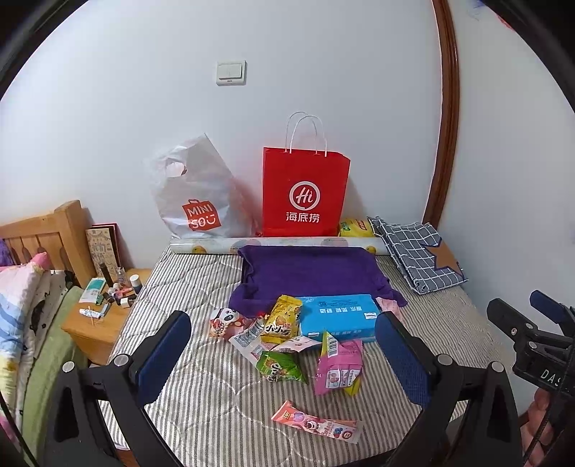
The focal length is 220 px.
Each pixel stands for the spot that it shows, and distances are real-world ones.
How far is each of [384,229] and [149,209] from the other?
2.560 feet

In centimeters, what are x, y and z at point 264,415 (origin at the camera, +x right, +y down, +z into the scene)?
(-2.6, 23.4, 24.6)

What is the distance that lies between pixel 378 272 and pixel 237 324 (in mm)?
357

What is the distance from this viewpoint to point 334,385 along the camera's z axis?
25.2 cm

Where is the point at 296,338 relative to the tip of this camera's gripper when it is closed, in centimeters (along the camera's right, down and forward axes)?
(2.0, 10.0, 18.3)

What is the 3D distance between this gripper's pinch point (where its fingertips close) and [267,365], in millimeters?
198

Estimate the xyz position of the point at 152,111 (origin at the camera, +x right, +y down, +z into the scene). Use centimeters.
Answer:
(-41.2, -43.5, 50.4)

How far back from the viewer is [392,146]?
643 millimetres

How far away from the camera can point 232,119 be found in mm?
562

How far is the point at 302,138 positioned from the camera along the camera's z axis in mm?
616

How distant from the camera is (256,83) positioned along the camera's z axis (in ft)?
1.679

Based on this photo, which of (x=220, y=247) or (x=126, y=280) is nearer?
(x=220, y=247)

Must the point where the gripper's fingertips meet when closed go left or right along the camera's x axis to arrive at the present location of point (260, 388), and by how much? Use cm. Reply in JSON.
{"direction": "left", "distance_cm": 3.4}

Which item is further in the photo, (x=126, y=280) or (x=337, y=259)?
(x=126, y=280)

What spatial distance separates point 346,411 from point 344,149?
69.2 cm

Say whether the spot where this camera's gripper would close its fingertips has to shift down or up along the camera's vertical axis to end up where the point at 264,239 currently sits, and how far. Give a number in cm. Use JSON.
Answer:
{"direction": "up", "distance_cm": 6.1}

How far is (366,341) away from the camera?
0.361 meters

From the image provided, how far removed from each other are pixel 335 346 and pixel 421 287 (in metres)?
0.332

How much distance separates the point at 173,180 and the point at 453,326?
753 millimetres

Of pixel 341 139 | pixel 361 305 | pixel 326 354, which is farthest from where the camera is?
pixel 341 139

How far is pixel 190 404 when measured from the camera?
244mm

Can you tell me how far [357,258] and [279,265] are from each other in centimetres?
21.8

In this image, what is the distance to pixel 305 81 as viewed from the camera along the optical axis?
51.9 cm

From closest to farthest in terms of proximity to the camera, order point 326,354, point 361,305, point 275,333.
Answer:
point 326,354 → point 275,333 → point 361,305

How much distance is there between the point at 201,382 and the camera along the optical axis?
28.1 centimetres

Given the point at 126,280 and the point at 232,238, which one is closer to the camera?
the point at 232,238

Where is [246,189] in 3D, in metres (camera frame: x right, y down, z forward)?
(-0.118, -0.190, 0.681)
